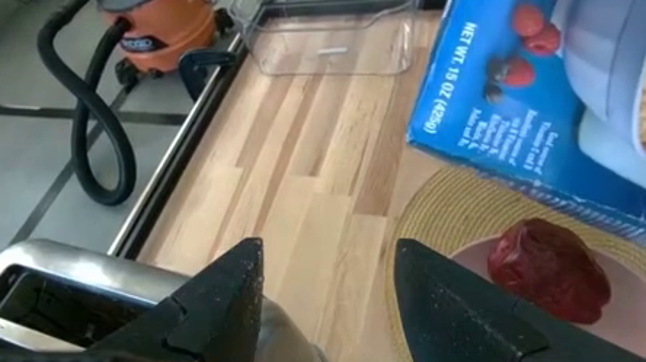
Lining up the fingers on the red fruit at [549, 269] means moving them 0.18 m right and 0.13 m down.
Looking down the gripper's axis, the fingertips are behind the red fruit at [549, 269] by 0.21 m.
